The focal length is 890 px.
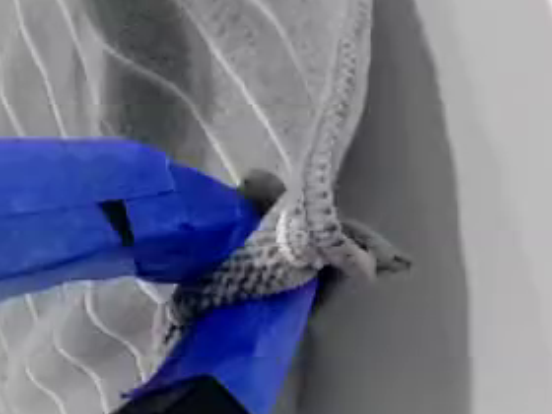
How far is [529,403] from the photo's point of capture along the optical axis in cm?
20.0

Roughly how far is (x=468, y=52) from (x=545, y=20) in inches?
0.85

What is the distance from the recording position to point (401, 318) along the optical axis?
0.739 feet

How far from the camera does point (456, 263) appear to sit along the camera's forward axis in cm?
21.4

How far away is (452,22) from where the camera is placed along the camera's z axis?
8.54 inches

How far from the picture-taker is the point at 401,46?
0.228 meters

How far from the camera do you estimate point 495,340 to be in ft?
0.676

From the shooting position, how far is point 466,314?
21.2 centimetres

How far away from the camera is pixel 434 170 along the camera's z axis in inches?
8.63

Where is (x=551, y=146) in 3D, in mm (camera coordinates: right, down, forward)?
(62, -14, 197)

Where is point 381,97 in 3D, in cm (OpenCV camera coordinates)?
(2.8, -2.9, 23.2)

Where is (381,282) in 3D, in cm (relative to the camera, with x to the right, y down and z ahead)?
(2.7, 2.0, 23.1)

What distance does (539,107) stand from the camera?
19.9 centimetres
